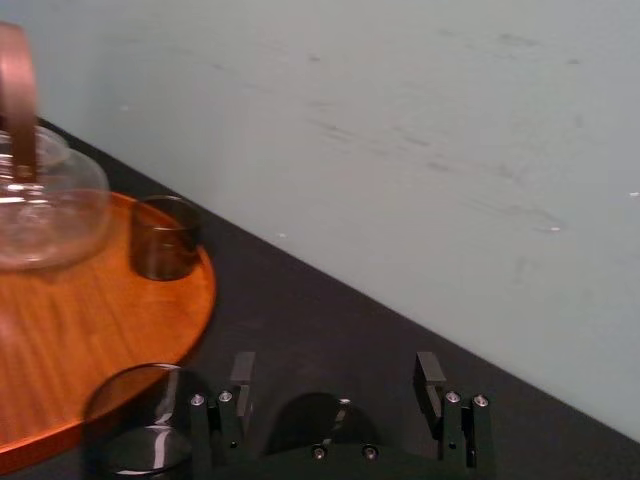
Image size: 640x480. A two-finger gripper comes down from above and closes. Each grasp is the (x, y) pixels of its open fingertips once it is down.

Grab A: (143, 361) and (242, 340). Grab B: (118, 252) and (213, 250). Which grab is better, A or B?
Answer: B

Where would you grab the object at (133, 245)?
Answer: [[120, 247], [208, 247]]

